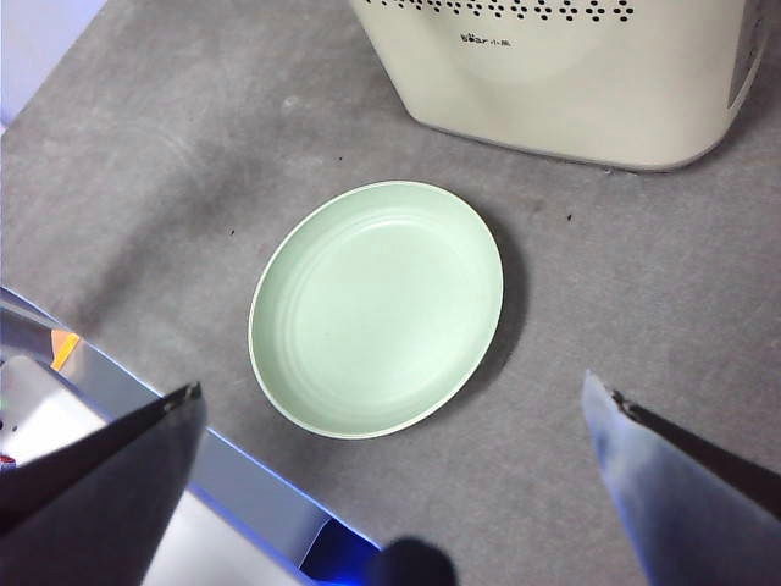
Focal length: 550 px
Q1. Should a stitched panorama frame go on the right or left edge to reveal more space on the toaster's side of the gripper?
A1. Right.

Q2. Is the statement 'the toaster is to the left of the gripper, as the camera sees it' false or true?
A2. False.

